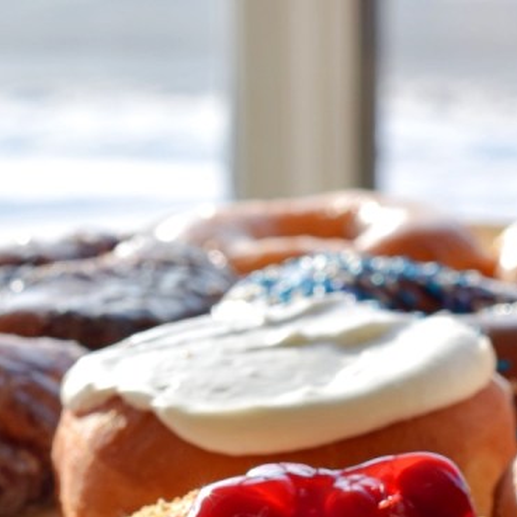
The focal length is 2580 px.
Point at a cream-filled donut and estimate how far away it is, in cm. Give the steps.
Location: (277, 402)
Edge pixels: (58, 427), (496, 377)
Size in pixels = sqrt((496 - 58)^2 + (427 - 377)^2) = 441 px
Physical size ≈ 8.9 cm
Depth = focal length * physical size / size in pixels = 2580 * 8.9 / 441 = 52.1 cm
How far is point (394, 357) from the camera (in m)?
0.528
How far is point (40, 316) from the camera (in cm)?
61.2
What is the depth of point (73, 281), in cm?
63.9
